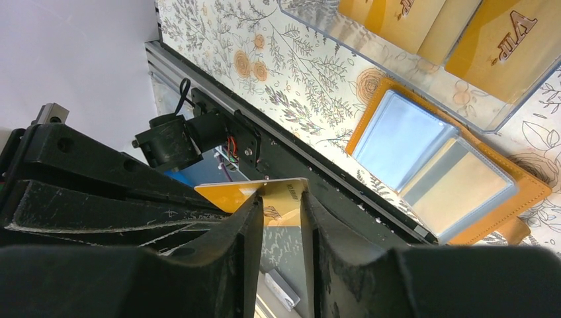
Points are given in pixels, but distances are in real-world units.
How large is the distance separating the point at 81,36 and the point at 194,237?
581 mm

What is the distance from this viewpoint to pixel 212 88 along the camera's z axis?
0.508m

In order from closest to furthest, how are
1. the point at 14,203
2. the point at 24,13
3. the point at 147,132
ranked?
1. the point at 14,203
2. the point at 147,132
3. the point at 24,13

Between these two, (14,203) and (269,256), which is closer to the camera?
(14,203)

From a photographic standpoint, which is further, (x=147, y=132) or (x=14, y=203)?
(x=147, y=132)

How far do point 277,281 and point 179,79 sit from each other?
18.63 inches

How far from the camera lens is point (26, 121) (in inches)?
22.72

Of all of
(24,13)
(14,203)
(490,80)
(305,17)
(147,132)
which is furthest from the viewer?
(24,13)

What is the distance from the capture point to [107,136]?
0.719 m

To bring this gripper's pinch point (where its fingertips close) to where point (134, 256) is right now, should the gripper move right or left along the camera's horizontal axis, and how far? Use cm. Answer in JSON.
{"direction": "left", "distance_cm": 1.7}

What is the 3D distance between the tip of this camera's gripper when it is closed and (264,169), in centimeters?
34.4

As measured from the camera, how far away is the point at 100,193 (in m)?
0.155

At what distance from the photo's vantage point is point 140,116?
2.467 ft

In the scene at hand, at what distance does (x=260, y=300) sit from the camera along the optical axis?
2.069 ft

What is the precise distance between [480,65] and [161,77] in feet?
2.078

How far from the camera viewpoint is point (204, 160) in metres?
0.661

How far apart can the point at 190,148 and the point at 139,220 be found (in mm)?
300

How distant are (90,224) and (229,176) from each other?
1.478 feet

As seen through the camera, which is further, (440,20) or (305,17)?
(305,17)

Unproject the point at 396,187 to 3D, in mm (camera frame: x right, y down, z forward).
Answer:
(121, 26, 303)

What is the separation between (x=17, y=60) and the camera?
0.515 metres

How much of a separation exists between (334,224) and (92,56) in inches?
27.23

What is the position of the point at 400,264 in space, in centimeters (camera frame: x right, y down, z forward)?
(1.4, 1.2, 3.3)

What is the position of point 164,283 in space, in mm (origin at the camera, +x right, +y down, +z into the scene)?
(-15, 16, 37)

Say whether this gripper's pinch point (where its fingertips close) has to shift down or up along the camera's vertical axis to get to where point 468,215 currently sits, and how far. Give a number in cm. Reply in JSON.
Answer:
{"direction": "down", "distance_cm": 2.8}

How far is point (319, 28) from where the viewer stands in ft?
0.991

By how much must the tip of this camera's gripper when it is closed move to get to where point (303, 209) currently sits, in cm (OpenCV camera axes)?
(1.0, 0.2, -2.2)
